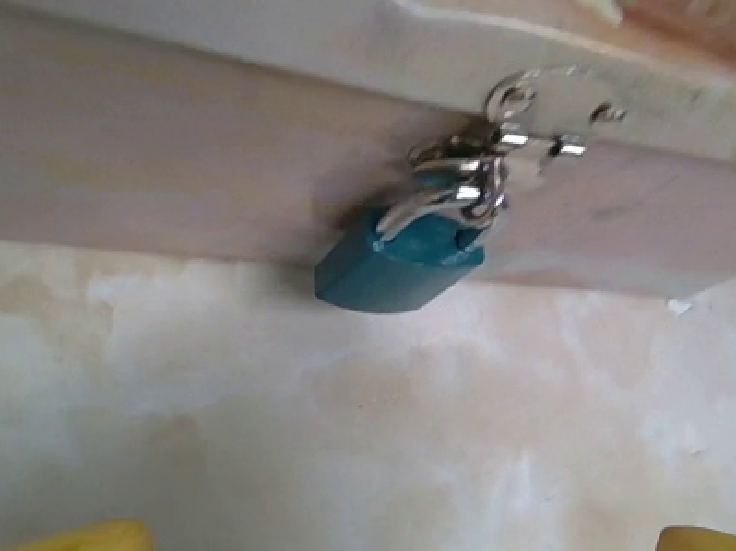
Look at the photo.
**How far off is the round metal hasp at pixel 557,107 from the surface at 508,159, in cm? No need to be exact.**
1 cm

**Tell me the distance between the camera and the pink illustrated tin box at pixel 152,89. Answer in cm. No need to be exact.**
10 cm

**camera distance: the pale marbled table at pixel 373,439 less than the round metal hasp at pixel 557,107?**
No

**How far is the surface at 508,159 from me, looking through this camera, in cm? No need to be exact.**
11 cm

**Which object has the greater depth, the surface at 583,203 or the surface at 596,281?**
The surface at 596,281

**Quick one: the surface at 72,504 or the surface at 185,255, which is farther out from the camera?**
The surface at 185,255

**Tell me if the small padlock at pixel 397,264 is nearer to the camera than 6 cm.**
No

